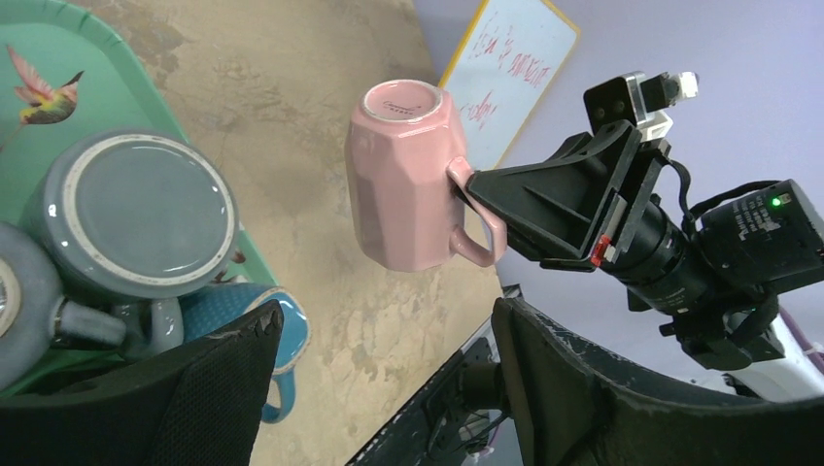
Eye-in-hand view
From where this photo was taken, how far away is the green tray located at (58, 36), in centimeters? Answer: 29.2 cm
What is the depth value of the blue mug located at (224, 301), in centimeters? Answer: 26.1 cm
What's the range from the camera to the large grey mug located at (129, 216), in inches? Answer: 9.0 in
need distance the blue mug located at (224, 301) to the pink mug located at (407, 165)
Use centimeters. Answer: 14.3 cm
